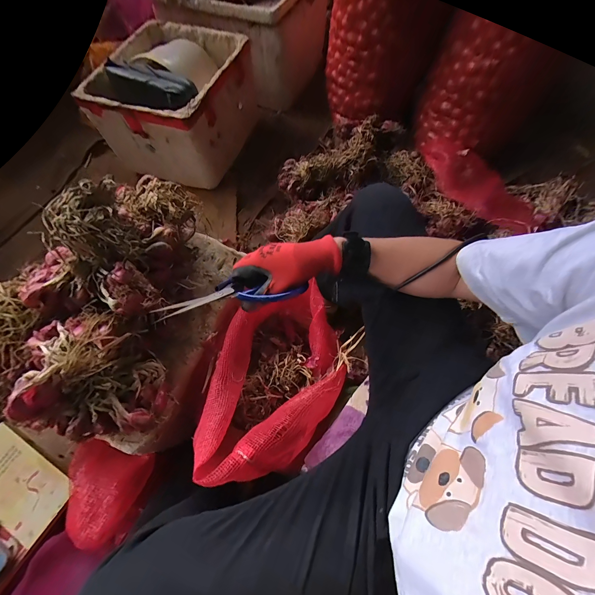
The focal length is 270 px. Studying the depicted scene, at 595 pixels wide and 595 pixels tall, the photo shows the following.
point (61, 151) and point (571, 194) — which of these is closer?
point (571, 194)

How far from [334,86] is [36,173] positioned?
4.278 ft

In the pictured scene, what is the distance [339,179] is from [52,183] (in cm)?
120.8

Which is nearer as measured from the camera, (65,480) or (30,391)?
(30,391)

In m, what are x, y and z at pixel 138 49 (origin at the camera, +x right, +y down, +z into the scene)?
(-0.571, -0.889, 0.969)

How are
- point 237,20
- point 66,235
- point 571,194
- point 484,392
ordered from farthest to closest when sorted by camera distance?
point 237,20 > point 571,194 > point 66,235 > point 484,392

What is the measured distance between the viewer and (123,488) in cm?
52.2

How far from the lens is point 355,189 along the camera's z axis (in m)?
1.028

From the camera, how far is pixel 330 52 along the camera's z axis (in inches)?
42.41

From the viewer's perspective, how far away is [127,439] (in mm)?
477

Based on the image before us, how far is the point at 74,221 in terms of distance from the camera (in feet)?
1.253

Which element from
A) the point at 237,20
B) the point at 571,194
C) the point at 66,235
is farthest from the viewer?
the point at 237,20

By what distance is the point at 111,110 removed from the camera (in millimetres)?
842

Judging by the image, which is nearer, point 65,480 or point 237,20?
point 65,480

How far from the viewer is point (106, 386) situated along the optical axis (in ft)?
1.329

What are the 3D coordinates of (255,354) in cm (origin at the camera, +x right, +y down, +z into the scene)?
(-9.1, 12.4, 58.8)

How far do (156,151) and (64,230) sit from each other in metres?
0.751

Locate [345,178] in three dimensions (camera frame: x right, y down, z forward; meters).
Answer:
(0.178, -0.438, 0.993)

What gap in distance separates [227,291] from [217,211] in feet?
2.600

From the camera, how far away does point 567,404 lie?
180 millimetres

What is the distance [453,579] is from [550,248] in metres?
0.273

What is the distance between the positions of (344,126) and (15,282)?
3.651ft

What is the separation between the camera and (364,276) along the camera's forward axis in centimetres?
37.1
